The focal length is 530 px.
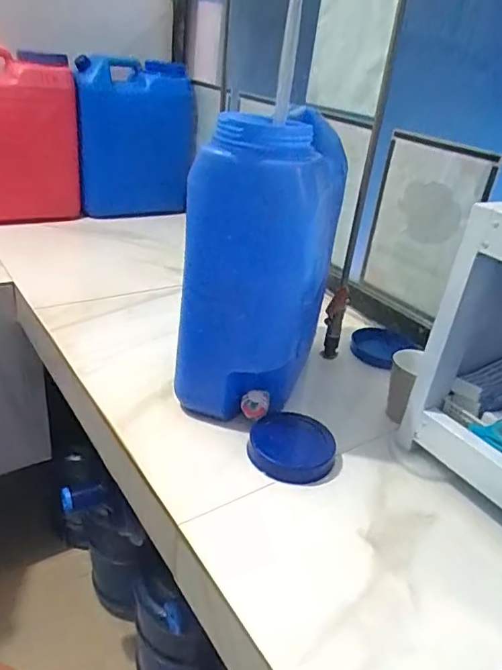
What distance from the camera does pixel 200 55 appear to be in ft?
4.602

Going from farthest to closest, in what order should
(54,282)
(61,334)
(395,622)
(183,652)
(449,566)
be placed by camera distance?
1. (54,282)
2. (183,652)
3. (61,334)
4. (449,566)
5. (395,622)

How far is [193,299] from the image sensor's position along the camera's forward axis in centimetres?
68.6

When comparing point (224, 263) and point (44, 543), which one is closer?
point (224, 263)

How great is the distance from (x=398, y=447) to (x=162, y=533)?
35.2cm

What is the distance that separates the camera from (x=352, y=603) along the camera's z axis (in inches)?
21.56

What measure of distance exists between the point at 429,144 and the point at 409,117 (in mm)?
143

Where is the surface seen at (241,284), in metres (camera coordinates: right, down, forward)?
(-0.012, -0.063, 0.658)

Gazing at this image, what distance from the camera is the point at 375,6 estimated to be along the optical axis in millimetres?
929

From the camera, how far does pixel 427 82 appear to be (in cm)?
103.7

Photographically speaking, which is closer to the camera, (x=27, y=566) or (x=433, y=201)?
(x=433, y=201)

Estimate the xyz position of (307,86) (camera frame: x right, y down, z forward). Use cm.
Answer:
(12.0, -53.3, 113.1)

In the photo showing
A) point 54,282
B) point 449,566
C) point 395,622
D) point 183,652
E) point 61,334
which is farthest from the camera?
point 54,282

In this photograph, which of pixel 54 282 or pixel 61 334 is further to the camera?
pixel 54 282

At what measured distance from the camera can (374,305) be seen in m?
1.084

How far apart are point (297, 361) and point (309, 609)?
319mm

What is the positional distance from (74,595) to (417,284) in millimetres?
1327

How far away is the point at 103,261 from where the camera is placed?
4.691 ft

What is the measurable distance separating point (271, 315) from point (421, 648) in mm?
399

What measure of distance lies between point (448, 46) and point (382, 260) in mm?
421

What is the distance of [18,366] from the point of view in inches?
42.62

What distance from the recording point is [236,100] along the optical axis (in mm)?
1368

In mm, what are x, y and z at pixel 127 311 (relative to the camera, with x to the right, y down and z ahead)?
(-246, -46, 1044)
